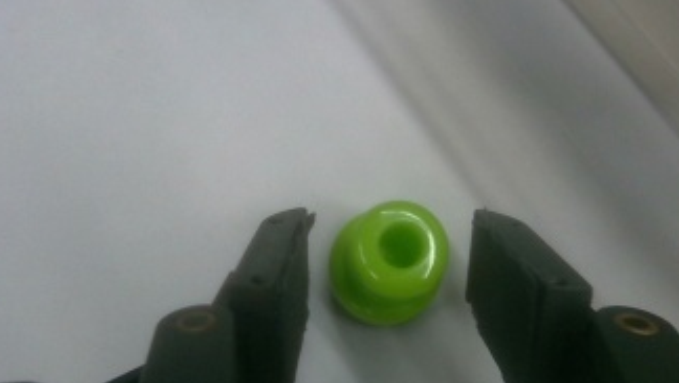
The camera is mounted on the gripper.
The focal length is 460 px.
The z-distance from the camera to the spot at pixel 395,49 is 0.133 metres.
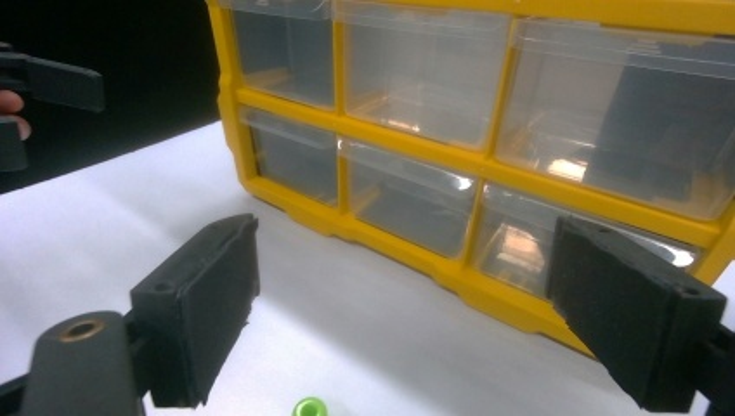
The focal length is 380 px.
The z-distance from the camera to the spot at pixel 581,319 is 0.083 metres.
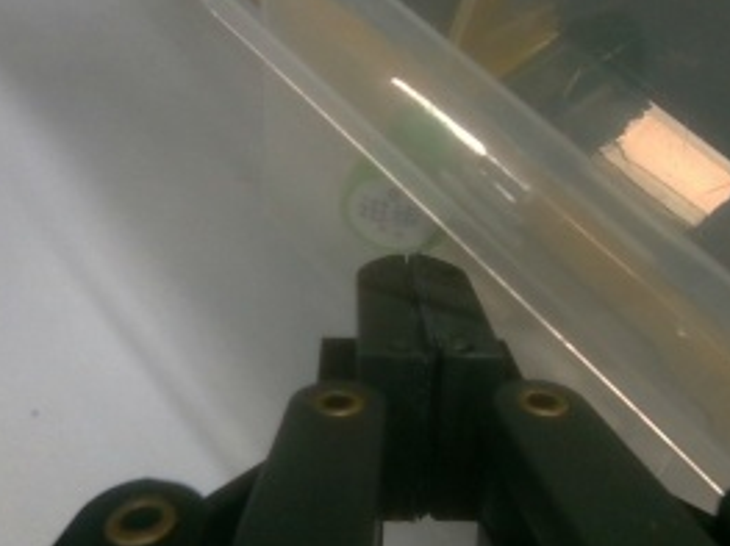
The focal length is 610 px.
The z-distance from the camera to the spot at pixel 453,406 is 0.076 metres.
